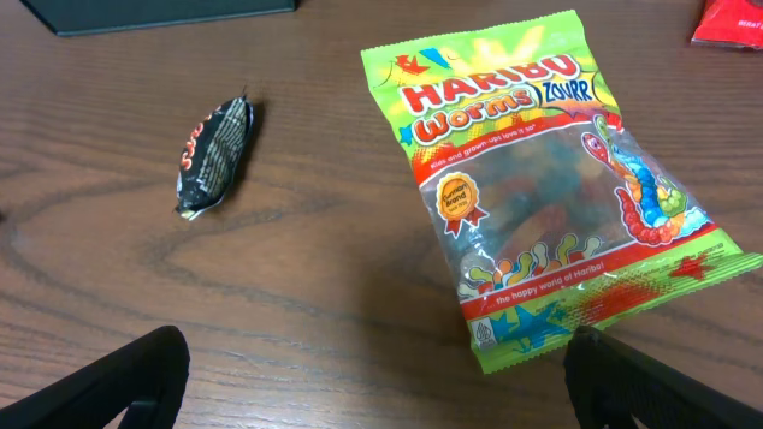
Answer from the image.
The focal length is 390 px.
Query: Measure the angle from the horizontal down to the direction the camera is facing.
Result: 68 deg.
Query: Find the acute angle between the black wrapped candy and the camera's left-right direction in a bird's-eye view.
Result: 77 deg.
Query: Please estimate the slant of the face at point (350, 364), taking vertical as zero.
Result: 90 deg.
